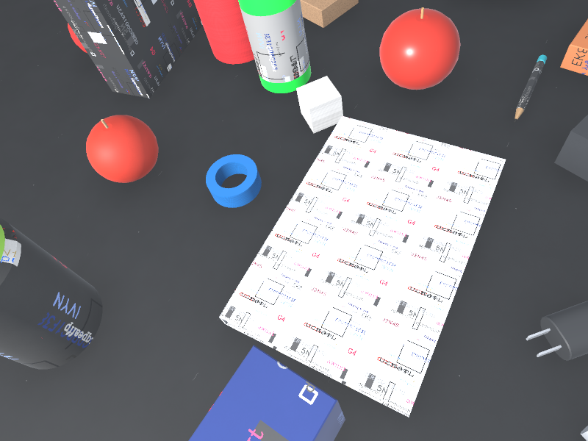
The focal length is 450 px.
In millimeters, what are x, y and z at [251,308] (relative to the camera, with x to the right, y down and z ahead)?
(-34, 70, 357)

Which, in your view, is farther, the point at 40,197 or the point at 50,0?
the point at 50,0

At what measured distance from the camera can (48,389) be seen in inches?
14.48

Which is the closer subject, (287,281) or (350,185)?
(287,281)

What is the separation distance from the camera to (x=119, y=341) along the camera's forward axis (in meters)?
0.380

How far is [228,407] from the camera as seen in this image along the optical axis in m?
0.264

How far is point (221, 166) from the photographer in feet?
1.444

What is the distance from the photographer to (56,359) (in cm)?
36.0

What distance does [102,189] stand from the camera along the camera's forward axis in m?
0.475

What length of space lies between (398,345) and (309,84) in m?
0.272

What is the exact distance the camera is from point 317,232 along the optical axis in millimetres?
384

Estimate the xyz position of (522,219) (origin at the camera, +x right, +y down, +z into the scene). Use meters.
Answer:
(0.194, -0.001, 0.380)

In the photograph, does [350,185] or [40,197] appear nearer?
[350,185]

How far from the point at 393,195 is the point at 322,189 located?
6.4cm

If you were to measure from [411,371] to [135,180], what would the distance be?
0.319 meters

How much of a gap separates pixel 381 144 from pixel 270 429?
10.75 inches

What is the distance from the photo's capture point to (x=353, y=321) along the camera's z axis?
33.9 cm
